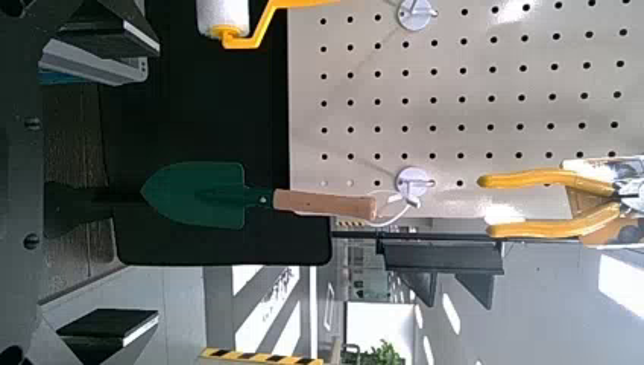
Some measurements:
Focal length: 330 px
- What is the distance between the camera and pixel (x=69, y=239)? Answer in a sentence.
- The camera is 39.3 cm from pixel (x=69, y=239).
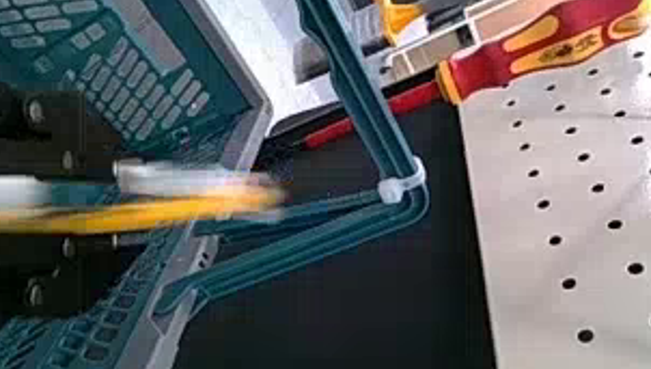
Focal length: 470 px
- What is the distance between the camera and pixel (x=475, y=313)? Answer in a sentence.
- The camera is 24.9 cm from pixel (x=475, y=313).
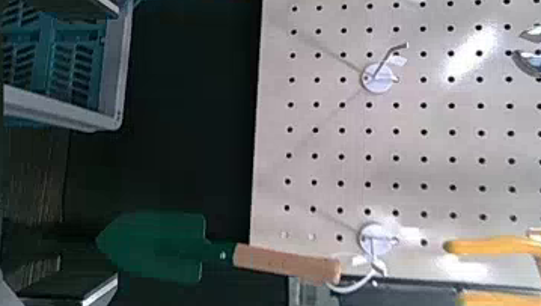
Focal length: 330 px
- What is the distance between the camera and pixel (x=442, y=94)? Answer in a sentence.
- The camera is 34.1 cm from pixel (x=442, y=94).
